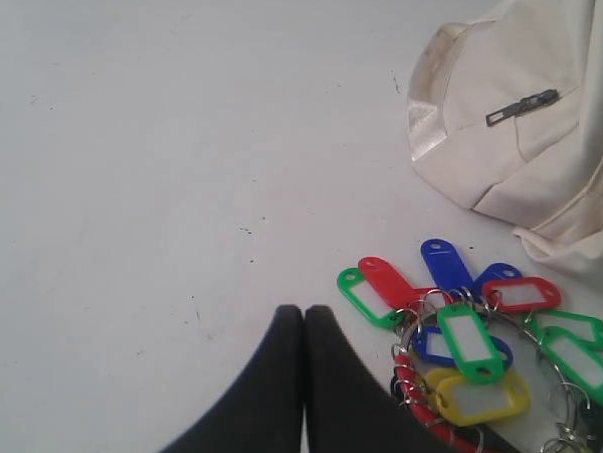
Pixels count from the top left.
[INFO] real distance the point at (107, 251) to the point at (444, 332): 204 mm
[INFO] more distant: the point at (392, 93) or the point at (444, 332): the point at (392, 93)
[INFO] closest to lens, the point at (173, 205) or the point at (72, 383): the point at (72, 383)
